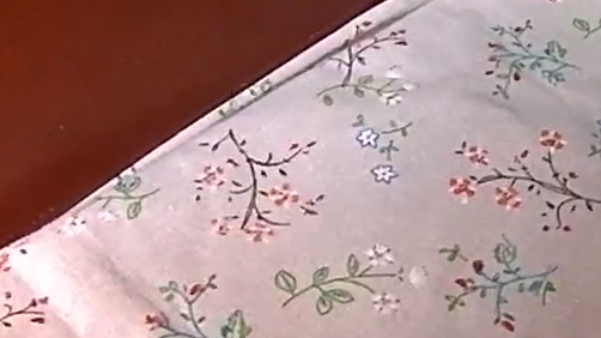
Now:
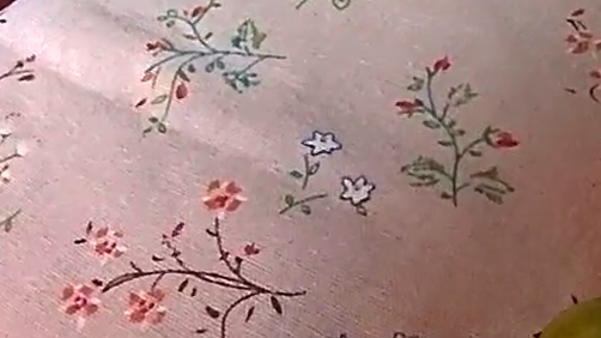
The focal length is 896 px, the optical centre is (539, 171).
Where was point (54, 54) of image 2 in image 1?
[64, 302]
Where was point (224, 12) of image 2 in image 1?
[219, 296]
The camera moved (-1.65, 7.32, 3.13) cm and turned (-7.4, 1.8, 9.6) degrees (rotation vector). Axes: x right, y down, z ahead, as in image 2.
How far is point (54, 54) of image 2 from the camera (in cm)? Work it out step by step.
In image 1: (64, 302)
Lens distortion: too large to triangulate
Depth by eye: about 24.6 cm
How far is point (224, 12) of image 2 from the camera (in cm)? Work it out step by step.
In image 1: (219, 296)
Lens distortion: too large to triangulate
Depth by eye: about 26.4 cm
